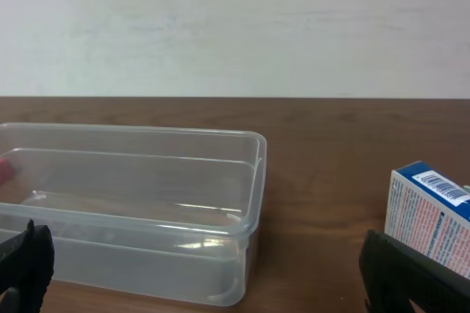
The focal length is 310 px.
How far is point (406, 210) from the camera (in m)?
0.230
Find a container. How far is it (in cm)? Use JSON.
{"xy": [144, 193], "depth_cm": 35.9}
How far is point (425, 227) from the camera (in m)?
0.216
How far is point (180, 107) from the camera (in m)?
0.594
